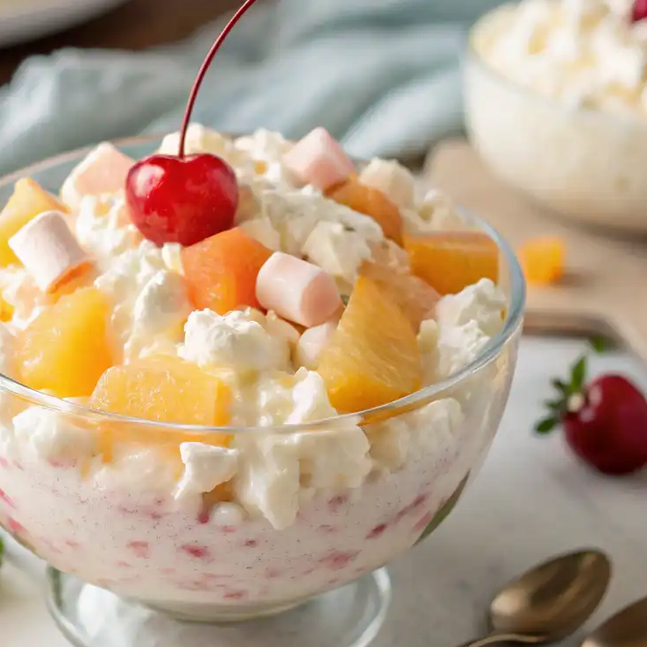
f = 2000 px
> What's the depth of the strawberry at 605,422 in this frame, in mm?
479mm.
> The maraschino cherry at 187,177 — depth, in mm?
399mm.
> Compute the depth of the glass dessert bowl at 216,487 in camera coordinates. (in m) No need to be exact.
0.37m.
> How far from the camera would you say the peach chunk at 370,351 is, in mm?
382mm.
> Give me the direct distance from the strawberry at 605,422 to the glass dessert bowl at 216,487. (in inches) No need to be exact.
6in.
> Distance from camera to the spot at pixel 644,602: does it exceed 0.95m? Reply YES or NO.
NO.
